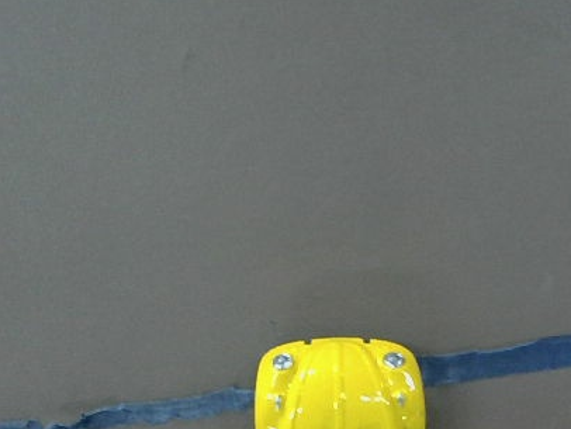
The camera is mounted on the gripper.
* **the point at (165,104) depth estimate:** 8.3 inches
* **the point at (552,118) camera depth:** 7.9 inches
* **sensor-to-point at (197,325) distance:** 8.2 inches
* **camera depth of the point at (286,28):** 8.2 inches
* **the point at (93,97) z distance from camera:** 8.4 inches
* **the point at (431,398) camera depth:** 7.9 inches
* **the point at (436,428) camera distance:** 7.9 inches
